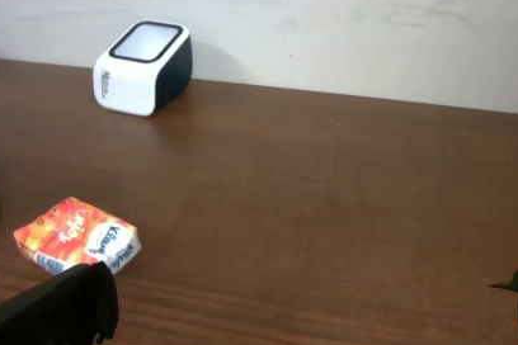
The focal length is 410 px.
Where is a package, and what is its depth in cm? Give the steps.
Position in the image: (76, 235)
Edges: (14, 235), (137, 235)
Apparent size = 137 − 14 = 123 px
Real size ≈ 8.9 cm
Distance from the camera = focal length × real size ÷ apparent size = 410 × 8.9 ÷ 123 = 29.7 cm
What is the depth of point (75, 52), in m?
0.642
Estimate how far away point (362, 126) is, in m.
0.540
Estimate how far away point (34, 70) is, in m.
0.628
